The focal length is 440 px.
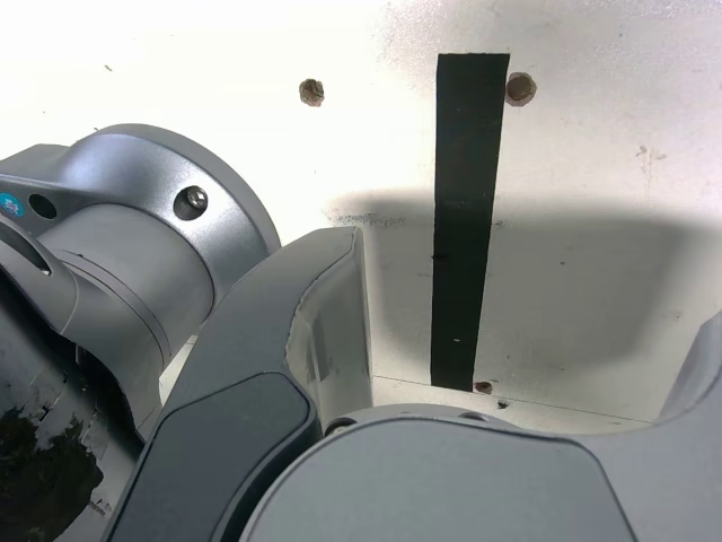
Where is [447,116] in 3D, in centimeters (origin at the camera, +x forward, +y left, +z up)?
(13.7, -2.8, 4.8)

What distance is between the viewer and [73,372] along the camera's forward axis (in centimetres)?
12.5

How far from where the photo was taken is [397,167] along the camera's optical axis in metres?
0.152

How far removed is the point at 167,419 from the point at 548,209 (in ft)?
0.425

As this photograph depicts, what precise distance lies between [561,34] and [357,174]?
0.074 m

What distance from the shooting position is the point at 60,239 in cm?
15.1

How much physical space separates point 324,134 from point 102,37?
3.35 inches

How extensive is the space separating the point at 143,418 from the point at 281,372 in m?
0.104

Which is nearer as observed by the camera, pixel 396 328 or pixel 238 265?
pixel 238 265

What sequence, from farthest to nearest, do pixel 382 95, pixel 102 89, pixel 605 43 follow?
pixel 102 89, pixel 382 95, pixel 605 43

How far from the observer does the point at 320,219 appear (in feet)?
0.572

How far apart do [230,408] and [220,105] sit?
0.121 meters

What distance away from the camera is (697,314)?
155 millimetres

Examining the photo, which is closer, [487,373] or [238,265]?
[238,265]

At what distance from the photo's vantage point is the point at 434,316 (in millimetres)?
190

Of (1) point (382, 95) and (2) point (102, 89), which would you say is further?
(2) point (102, 89)

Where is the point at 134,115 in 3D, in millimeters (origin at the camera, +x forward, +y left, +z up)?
(168, 86, 60)

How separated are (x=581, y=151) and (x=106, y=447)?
173 mm

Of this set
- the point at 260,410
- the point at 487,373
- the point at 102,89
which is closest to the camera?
the point at 260,410

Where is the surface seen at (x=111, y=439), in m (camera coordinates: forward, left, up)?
(0.138, 0.078, -0.053)

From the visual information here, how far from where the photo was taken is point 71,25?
0.500 ft

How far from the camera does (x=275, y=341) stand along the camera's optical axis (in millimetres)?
81

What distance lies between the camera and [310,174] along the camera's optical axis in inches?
6.42
